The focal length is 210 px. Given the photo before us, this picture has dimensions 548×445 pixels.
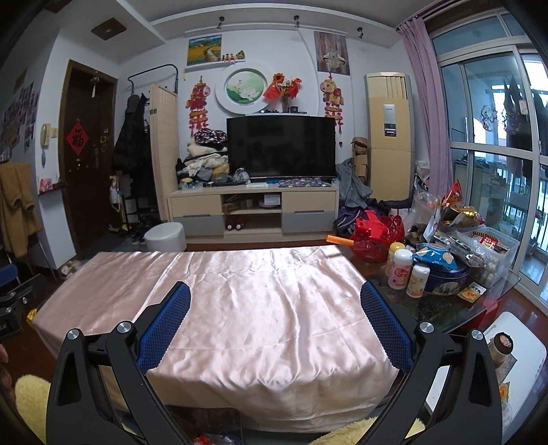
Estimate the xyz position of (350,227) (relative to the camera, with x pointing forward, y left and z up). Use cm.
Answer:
(168.7, -64.7, -1.7)

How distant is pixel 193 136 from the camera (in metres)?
2.000

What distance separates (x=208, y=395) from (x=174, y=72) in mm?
2697

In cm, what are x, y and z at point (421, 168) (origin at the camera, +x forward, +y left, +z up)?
(165.5, -145.8, 55.5)

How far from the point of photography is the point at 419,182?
1.694 metres

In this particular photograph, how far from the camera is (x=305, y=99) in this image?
195.6 cm

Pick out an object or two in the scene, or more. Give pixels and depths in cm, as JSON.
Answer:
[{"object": "red basket", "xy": [375, 236], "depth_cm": 61.8}, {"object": "blue tin", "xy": [445, 274], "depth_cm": 41.0}]

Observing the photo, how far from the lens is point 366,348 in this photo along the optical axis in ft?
1.050

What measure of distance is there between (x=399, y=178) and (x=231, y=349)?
6.542 feet

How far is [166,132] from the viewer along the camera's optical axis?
1.608 m

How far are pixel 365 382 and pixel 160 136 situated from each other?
196.1cm

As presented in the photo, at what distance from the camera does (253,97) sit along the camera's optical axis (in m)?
1.929

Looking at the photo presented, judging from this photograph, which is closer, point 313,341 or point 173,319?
point 173,319

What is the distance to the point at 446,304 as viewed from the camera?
1.257 feet

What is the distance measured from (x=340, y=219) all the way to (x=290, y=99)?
135.6 centimetres

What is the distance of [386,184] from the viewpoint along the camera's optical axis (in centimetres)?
179.4

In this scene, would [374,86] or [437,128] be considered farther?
[374,86]

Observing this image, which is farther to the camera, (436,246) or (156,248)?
(156,248)
